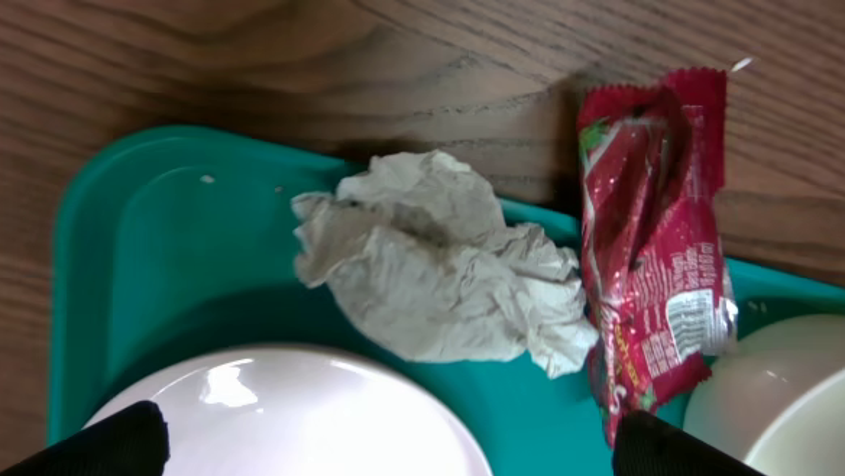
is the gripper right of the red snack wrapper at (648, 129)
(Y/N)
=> N
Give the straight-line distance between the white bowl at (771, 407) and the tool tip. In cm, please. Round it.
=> ~16 cm
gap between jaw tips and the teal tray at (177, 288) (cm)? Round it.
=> ~12 cm
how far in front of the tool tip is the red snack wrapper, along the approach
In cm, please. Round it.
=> ~8 cm
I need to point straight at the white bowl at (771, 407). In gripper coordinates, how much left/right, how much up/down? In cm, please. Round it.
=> 14 cm to the right and 5 cm down
